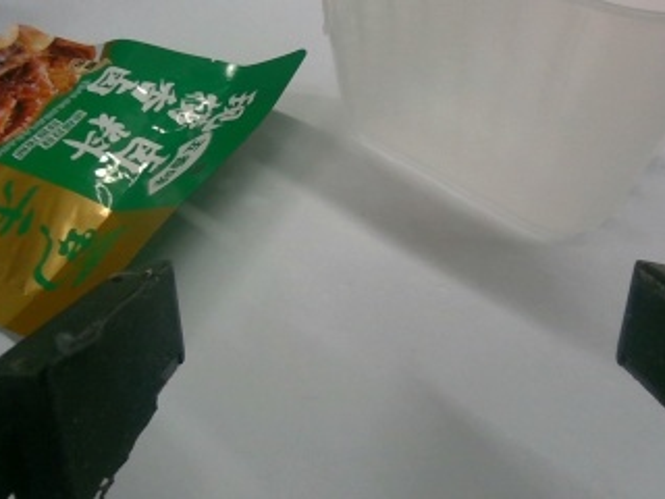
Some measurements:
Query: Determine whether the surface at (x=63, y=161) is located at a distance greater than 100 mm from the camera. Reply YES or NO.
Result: YES.
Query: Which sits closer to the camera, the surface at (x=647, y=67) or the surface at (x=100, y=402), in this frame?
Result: surface at (x=100, y=402)
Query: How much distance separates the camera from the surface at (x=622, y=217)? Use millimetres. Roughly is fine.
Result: 181
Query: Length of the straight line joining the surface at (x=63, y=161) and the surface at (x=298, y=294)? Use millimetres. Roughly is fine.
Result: 129
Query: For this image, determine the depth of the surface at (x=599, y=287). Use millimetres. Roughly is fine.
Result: 163
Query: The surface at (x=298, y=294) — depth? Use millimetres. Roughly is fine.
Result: 175
